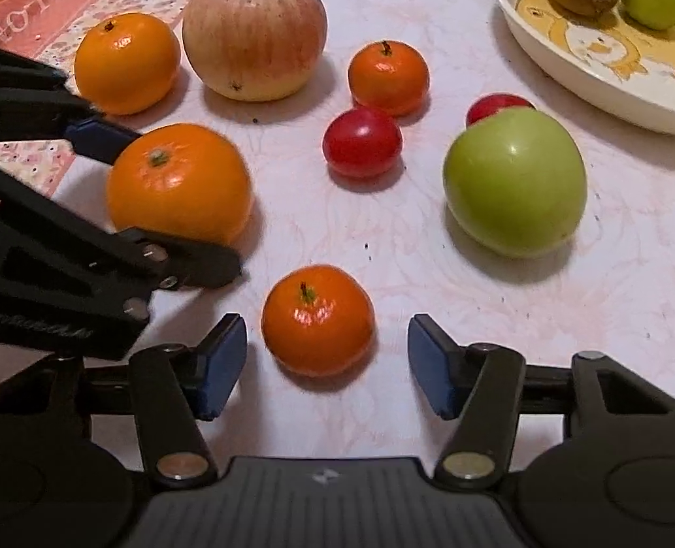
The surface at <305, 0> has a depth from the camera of 19.7 cm.
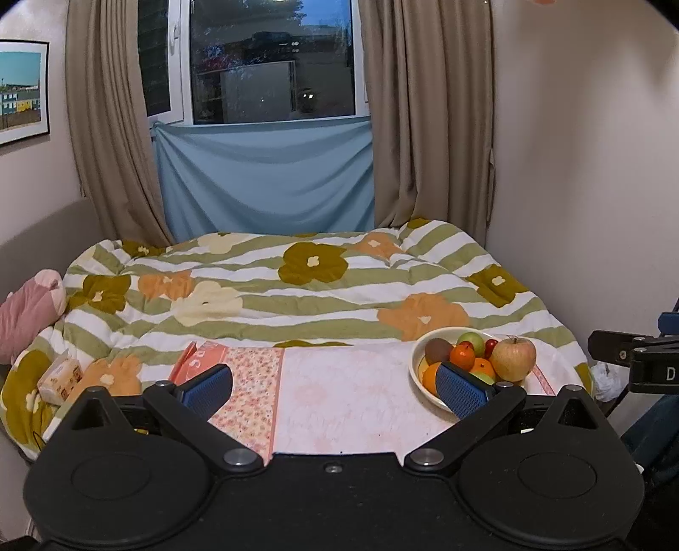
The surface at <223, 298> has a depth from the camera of 102.1 cm.
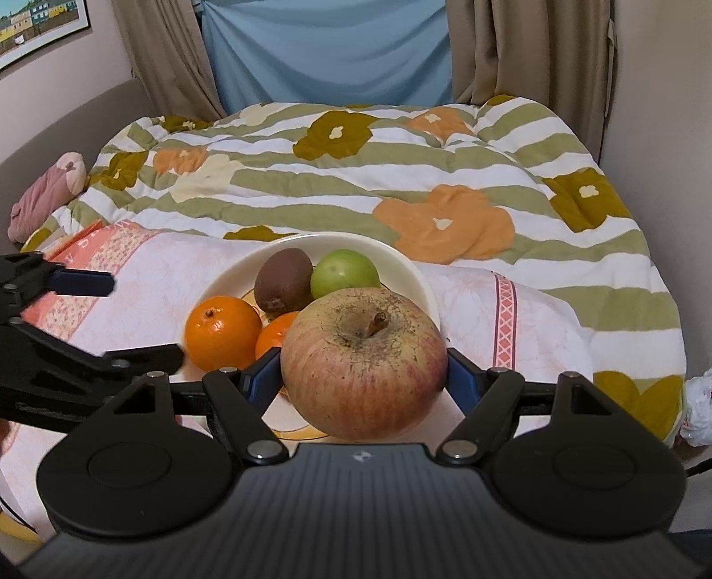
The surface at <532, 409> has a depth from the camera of 8.2 cm.
